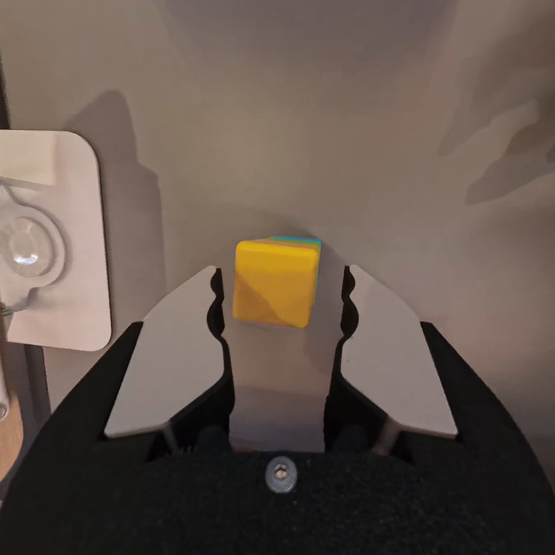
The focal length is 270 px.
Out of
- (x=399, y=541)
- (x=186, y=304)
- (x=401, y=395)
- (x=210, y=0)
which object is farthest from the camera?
(x=210, y=0)

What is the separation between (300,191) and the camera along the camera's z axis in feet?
0.810

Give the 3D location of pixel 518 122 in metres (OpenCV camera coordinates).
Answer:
(0.190, -0.122, 0.211)

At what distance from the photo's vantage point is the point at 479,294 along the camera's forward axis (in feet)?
0.777

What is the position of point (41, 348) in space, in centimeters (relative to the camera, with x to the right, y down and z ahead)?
(-27.9, 8.5, 32.4)

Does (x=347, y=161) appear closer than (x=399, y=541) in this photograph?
No

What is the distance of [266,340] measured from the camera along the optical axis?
277mm

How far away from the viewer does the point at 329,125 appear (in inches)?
9.20

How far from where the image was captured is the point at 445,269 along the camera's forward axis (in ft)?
0.782

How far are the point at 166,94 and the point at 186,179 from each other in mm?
73

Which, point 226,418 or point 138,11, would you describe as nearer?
point 226,418

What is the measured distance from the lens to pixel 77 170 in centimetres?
27.3

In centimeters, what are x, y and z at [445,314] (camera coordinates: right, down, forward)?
(15.7, 3.5, 24.4)

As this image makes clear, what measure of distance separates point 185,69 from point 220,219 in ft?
0.426

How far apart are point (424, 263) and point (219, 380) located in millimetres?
229

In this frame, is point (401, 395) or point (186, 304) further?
point (186, 304)

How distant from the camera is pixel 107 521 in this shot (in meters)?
0.043

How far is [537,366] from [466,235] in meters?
0.141

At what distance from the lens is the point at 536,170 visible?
214mm

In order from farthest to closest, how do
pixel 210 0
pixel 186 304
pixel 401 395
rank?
1. pixel 210 0
2. pixel 186 304
3. pixel 401 395

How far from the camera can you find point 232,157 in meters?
0.251

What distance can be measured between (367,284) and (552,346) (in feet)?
0.832

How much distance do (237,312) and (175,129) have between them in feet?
0.668
